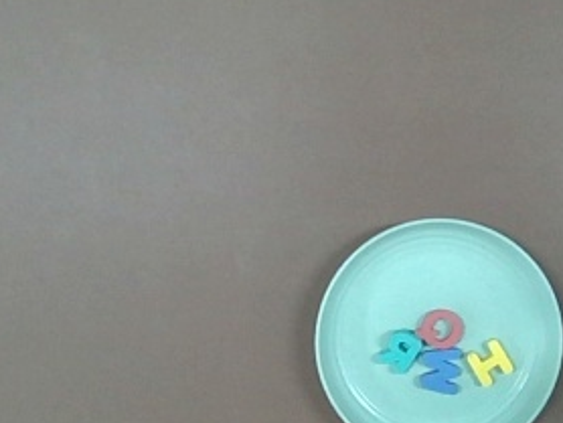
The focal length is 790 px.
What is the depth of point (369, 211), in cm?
64.9
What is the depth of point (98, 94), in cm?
64.3
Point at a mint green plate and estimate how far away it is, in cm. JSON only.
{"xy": [424, 266], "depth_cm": 64.7}
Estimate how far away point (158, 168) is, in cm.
64.7
